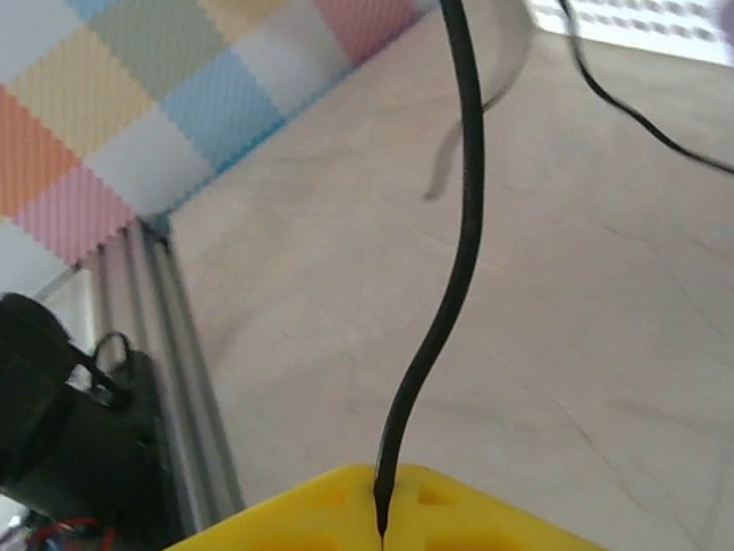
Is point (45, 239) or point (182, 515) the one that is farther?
point (45, 239)

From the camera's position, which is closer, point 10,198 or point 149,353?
point 149,353

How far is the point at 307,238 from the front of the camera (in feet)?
1.441

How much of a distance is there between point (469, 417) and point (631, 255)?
0.108 m

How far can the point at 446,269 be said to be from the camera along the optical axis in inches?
13.68

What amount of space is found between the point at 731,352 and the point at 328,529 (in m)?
0.221

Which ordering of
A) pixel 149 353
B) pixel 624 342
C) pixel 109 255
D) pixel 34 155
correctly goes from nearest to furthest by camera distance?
1. pixel 624 342
2. pixel 149 353
3. pixel 34 155
4. pixel 109 255

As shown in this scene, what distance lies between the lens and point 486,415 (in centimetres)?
27.6

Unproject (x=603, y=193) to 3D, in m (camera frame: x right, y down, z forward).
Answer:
(0.124, -0.043, 0.323)

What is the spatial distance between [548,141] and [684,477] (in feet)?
0.707

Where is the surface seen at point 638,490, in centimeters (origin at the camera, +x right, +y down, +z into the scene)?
(9.9, 7.8, 22.5)

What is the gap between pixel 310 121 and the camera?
55.8cm

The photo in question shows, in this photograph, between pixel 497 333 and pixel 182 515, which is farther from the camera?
pixel 182 515

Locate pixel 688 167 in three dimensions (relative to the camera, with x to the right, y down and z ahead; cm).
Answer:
(16.0, -5.4, 30.5)

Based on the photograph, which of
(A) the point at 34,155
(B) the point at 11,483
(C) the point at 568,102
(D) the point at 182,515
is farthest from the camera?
(A) the point at 34,155

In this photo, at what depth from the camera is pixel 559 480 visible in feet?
0.793

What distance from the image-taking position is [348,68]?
2.054ft

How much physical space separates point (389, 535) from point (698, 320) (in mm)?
226

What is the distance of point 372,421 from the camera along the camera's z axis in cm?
30.7

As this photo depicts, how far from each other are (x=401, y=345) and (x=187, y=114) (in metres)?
0.372

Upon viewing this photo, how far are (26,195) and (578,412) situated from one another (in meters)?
0.525

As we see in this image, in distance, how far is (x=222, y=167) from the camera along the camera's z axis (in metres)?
0.627

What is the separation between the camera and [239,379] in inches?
14.93
